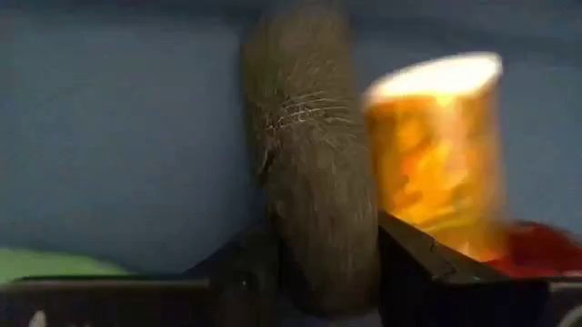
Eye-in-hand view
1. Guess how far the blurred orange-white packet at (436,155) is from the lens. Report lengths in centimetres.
About 10.2 centimetres.
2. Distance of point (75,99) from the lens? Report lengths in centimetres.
I'd estimate 10.8 centimetres.
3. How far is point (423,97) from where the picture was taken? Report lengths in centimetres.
Close to 10.5 centimetres.
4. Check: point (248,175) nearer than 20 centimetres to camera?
yes
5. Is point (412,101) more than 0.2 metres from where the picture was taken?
no
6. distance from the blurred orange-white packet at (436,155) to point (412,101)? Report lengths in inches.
Roughly 0.8 inches in a straight line.
